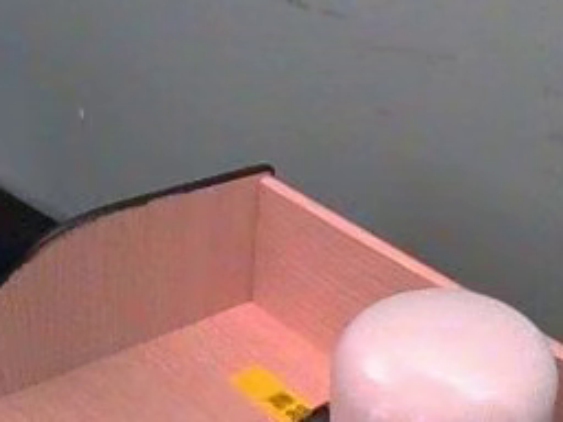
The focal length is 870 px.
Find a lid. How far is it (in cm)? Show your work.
Pixel: (443, 374)
Edges: (333, 416), (550, 416)
Size in the image = 550 − 333 = 217 px
Real size ≈ 3.2 cm
Distance = focal length × real size / size in the image = 870 × 3.2 / 217 = 12.8 cm
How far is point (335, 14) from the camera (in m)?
0.359
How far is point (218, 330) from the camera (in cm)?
31.9
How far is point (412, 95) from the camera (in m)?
0.350
